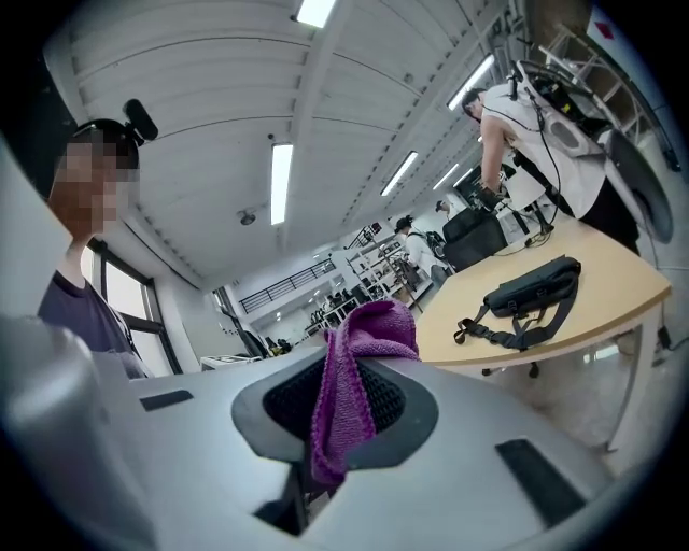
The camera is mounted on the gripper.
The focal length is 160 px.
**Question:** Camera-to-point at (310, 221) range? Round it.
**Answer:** 337 cm

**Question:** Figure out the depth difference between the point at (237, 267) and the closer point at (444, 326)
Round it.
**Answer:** 245 cm

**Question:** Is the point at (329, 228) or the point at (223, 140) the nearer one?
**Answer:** The point at (223, 140)

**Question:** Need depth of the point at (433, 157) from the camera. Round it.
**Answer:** 347 cm

